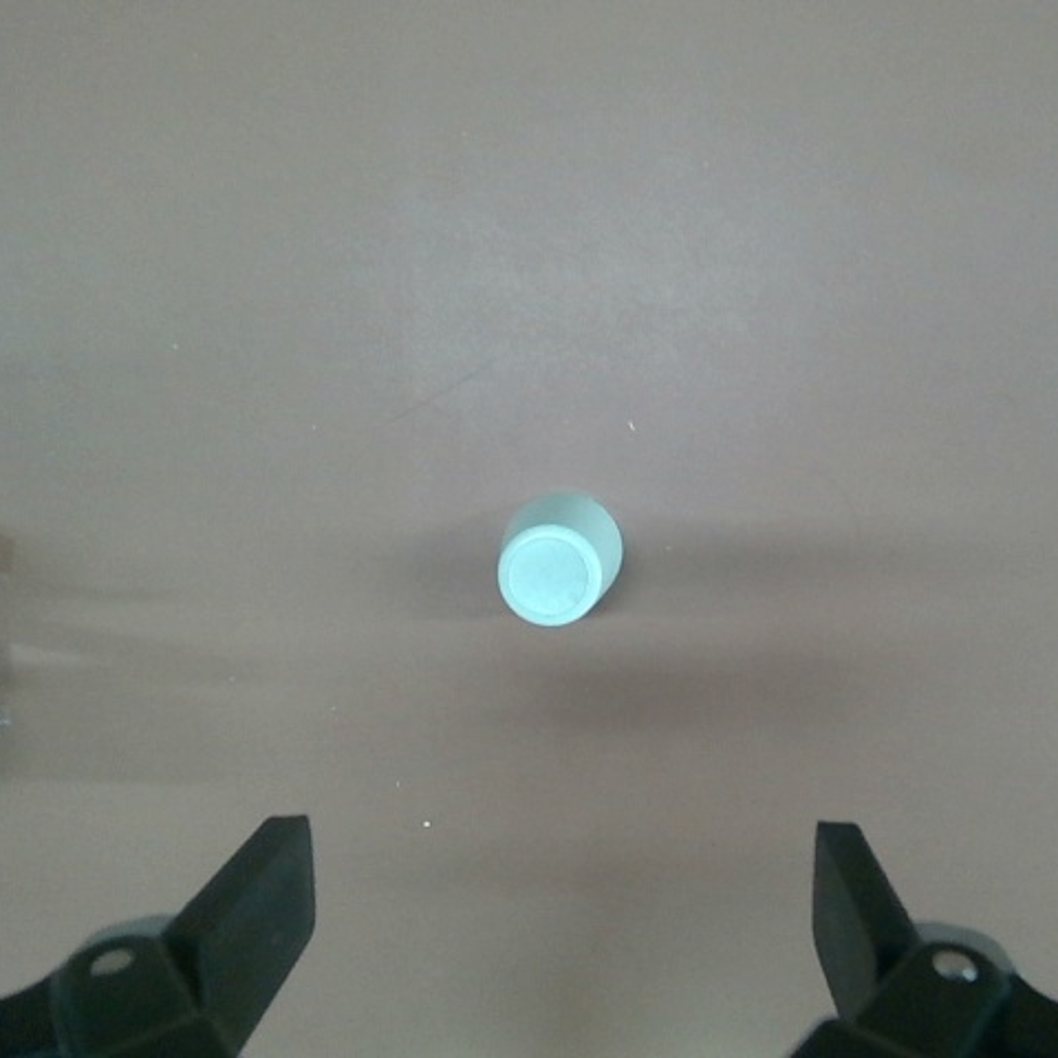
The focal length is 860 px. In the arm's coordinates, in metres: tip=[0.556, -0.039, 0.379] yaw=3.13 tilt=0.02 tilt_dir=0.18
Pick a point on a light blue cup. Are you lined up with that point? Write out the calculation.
Light blue cup: pixel (563, 549)
Where the gripper would land: (615, 565)
Gap right in the picture ≈ -0.026 m
Gap up in the picture ≈ 0.016 m
Picture right, in the arm's axes = (cos(yaw), sin(yaw)) = (cos(3.13), sin(3.13)) = (-1.000, 0.012)
Picture up, in the arm's axes = (-sin(yaw), cos(yaw)) = (-0.012, -1.000)
Move = gap right × picture right + gap up × picture up = -0.026 × (-1.000, 0.012) + 0.016 × (-0.012, -1.000) = (0.026, -0.016) m
New position = tip + move = (0.556, -0.039) + (0.026, -0.016) = (0.582, -0.055) m
Distance to move = √(0.026² + (-0.016)²) = 0.031 m
Lined up (within 0.02 m)? 0.031 ≥ 0.02, so no
